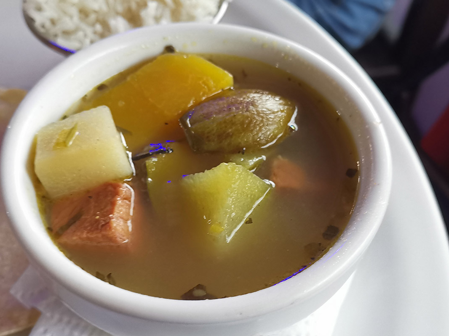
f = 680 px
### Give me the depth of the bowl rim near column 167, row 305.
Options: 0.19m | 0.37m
0.19m

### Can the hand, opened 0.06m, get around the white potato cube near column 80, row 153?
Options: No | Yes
Yes

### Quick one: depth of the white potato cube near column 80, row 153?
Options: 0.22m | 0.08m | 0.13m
0.22m

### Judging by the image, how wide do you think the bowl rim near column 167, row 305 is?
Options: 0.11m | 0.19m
0.11m

